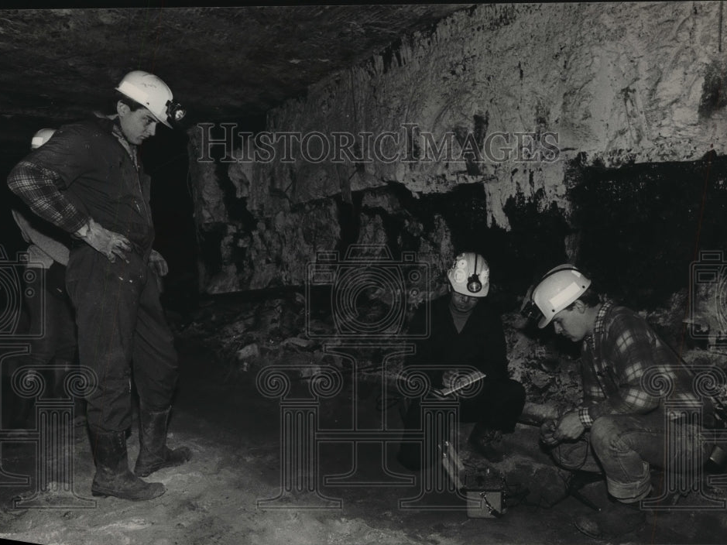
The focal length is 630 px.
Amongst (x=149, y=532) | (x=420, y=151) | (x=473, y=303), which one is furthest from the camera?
(x=420, y=151)

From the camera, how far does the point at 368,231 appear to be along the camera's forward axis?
5.22 m

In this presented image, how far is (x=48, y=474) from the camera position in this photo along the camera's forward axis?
10.6 ft

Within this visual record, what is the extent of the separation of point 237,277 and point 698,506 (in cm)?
505

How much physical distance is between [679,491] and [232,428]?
8.28ft

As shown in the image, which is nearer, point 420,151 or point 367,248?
point 420,151

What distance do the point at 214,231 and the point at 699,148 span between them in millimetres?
5222

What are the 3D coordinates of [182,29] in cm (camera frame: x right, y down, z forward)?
(-118, -159, 411)

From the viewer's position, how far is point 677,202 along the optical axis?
328 centimetres

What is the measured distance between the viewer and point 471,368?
3463 millimetres

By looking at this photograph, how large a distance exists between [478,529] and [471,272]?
133 centimetres

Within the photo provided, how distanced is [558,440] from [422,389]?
783 mm

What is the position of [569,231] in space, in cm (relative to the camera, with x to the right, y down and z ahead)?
(121, -24, 368)

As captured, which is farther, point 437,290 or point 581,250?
point 437,290

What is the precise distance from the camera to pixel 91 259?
2951 mm

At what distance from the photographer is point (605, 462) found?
2719mm

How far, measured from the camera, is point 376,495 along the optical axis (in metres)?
3.13

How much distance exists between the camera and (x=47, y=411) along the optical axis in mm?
3984

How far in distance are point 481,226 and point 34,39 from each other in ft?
10.7

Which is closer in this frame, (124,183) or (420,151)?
(124,183)

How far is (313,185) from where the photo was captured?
5.74m

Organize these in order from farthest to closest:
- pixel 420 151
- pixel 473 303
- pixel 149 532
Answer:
pixel 420 151, pixel 473 303, pixel 149 532

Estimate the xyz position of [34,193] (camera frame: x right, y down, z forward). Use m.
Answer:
(-1.44, -0.35, 2.75)
